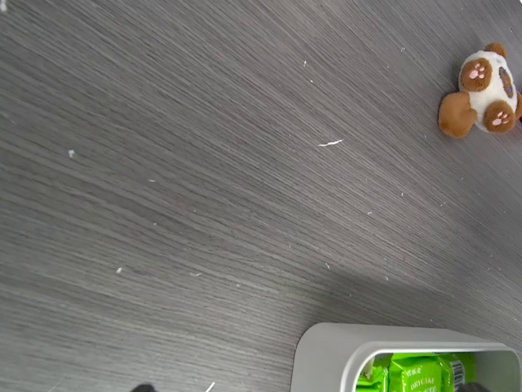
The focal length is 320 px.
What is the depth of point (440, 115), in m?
0.309
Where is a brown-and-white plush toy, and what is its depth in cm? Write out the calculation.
Pixel: (489, 104)
Opposite edges: (462, 64), (489, 131)
Size in pixels = √((489 − 462)² + (131 − 64)²) = 72 px
Real size ≈ 6.7 cm
Depth = focal length × real size / size in pixels = 320 × 6.7 / 72 = 29.8 cm
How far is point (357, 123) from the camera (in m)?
0.256
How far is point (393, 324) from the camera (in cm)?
26.6
